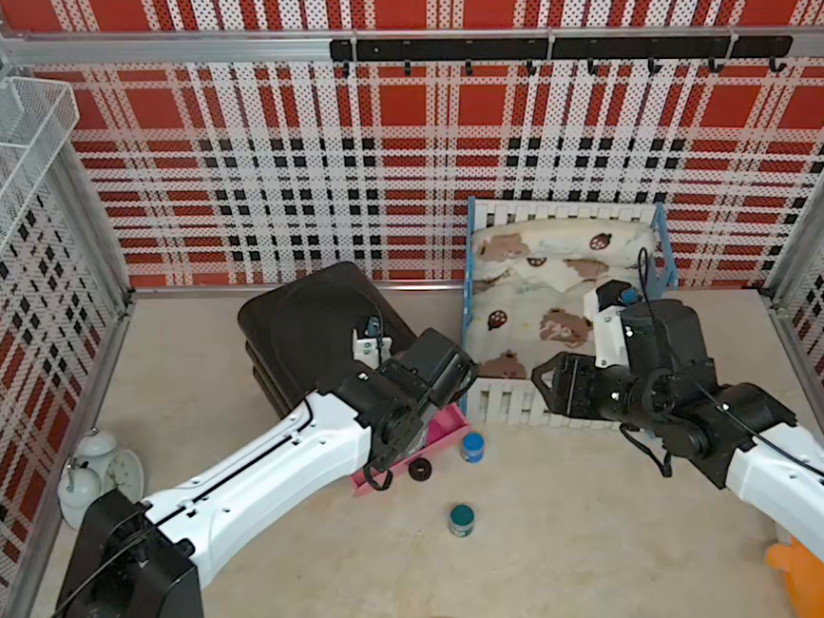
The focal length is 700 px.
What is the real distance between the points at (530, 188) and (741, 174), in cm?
33.1
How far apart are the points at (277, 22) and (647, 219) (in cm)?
59.7
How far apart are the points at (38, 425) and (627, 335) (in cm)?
86.5
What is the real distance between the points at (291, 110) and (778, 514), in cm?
82.9
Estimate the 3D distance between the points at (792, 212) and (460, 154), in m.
0.56
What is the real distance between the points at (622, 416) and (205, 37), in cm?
71.6
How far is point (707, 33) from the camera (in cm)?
92.0
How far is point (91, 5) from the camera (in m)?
0.89
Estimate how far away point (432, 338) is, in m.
0.66
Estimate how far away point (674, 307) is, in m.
0.62
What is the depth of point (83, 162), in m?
1.09
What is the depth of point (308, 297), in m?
0.98
